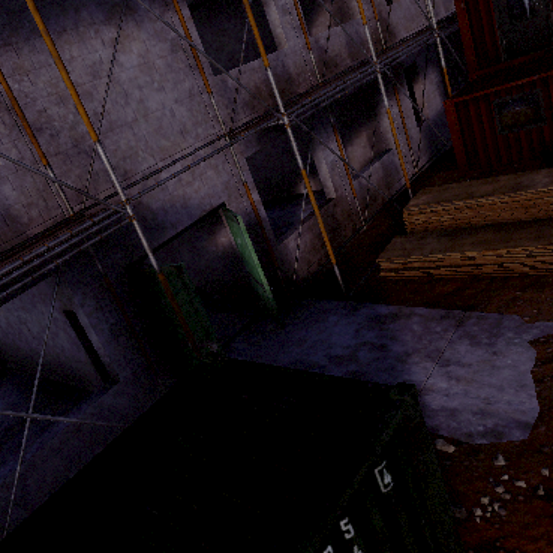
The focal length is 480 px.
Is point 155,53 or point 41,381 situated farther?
point 41,381

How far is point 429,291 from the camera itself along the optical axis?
10318 mm

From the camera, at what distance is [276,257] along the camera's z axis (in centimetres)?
1145

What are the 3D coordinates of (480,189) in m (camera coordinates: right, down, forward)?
(4.31, -1.88, 11.27)

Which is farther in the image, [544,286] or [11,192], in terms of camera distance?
[544,286]

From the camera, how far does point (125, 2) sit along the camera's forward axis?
8.13 meters

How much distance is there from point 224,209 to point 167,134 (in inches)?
75.3

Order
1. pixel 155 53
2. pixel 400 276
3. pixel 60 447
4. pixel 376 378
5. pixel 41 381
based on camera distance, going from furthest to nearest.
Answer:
pixel 41 381
pixel 400 276
pixel 155 53
pixel 376 378
pixel 60 447

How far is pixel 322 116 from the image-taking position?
13.1 metres

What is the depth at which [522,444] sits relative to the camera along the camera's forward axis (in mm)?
6425

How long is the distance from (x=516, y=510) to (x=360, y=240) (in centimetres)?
921

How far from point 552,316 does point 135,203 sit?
7.16 metres

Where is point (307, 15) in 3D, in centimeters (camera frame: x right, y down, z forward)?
(91, -839, 1591)

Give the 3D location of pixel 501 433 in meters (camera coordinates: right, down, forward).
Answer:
(2.81, 2.02, 6.64)

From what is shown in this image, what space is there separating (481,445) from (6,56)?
8.53 m

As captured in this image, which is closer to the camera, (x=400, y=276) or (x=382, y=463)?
(x=382, y=463)

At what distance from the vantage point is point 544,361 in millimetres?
7592

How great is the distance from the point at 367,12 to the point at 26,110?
11809 mm

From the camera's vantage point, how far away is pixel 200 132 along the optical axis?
9671mm

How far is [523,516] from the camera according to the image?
553cm

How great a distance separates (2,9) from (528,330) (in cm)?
948

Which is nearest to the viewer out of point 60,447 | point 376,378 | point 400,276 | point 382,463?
point 382,463

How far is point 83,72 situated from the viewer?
7.65 metres
